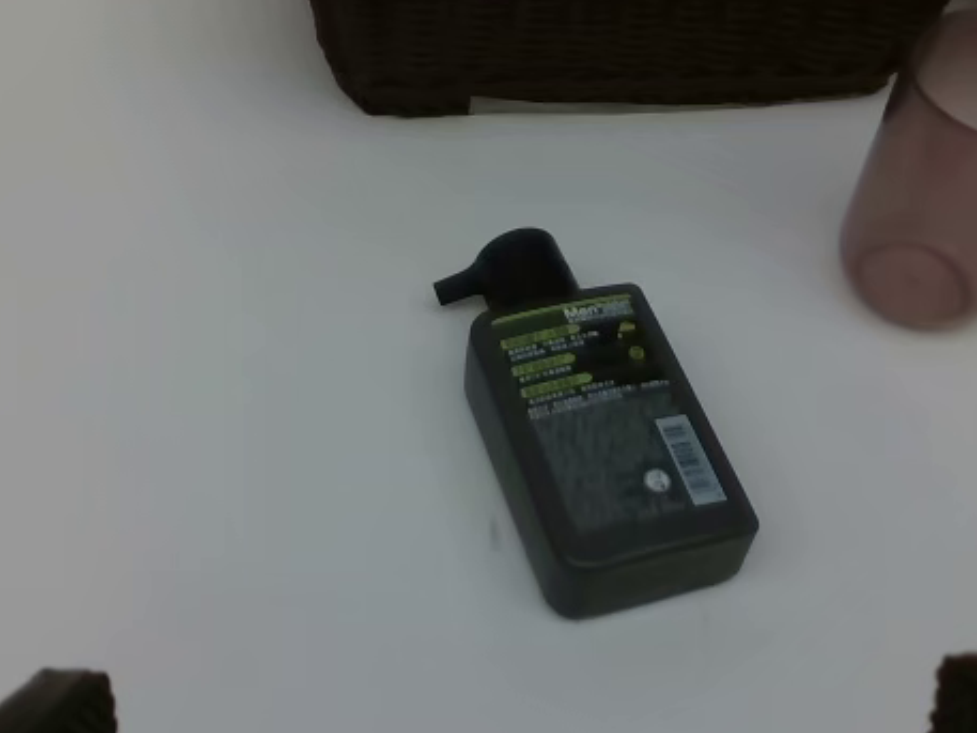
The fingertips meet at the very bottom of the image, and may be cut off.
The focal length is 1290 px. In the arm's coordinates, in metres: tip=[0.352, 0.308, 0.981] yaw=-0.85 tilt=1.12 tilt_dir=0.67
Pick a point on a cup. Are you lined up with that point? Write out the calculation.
Cup: at (973, 165)
Going straight down, the gripper lands: below the image
Offset right in the image: about 0.167 m
Offset up in the image: about 0.261 m
Image right, in the arm's axes = (cos(yaw), sin(yaw)) = (cos(-0.85), sin(-0.85)) = (0.660, -0.751)
Image up, in the arm's axes = (-sin(yaw), cos(yaw)) = (0.751, 0.660)
Move = offset right * image right + offset up * image up = 0.167 * (0.660, -0.751) + 0.261 * (0.751, 0.660) = (0.306, 0.047) m
Target = tip + move = (0.352, 0.308) + (0.306, 0.047) = (0.658, 0.355) m
Distance to move = sqrt(0.306^2 + 0.047^2) = 0.310 m
Lined up (within 0.02 m)? 0.310 >= 0.02, so no
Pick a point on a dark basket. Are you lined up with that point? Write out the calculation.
Dark basket: at (646, 20)
Going straight down, the gripper lands: below the image
Offset right in the image: about 0.078 m
Offset up in the image: about 0.371 m
Image right, in the arm's axes = (cos(yaw), sin(yaw)) = (cos(-0.85), sin(-0.85)) = (0.660, -0.751)
Image up, in the arm's axes = (-sin(yaw), cos(yaw)) = (0.751, 0.660)
Move = offset right * image right + offset up * image up = 0.078 * (0.660, -0.751) + 0.371 * (0.751, 0.660) = (0.330, 0.186) m
Target = tip + move = (0.352, 0.308) + (0.330, 0.186) = (0.682, 0.494) m
Distance to move = sqrt(0.330^2 + 0.186^2) = 0.379 m
Lined up (within 0.02 m)? 0.379 >= 0.02, so no
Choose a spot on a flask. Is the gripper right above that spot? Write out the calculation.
Flask: at (603, 443)
Going straight down, the gripper lands: below the image
Offset right in the image: about 0.055 m
Offset up in the image: about 0.186 m
Image right, in the arm's axes = (cos(yaw), sin(yaw)) = (cos(-0.85), sin(-0.85)) = (0.660, -0.751)
Image up, in the arm's axes = (-sin(yaw), cos(yaw)) = (0.751, 0.660)
Move = offset right * image right + offset up * image up = 0.055 * (0.660, -0.751) + 0.186 * (0.751, 0.660) = (0.176, 0.081) m
Target = tip + move = (0.352, 0.308) + (0.176, 0.081) = (0.528, 0.389) m
Distance to move = sqrt(0.176^2 + 0.081^2) = 0.194 m
Lined up (within 0.02 m)? 0.194 >= 0.02, so no
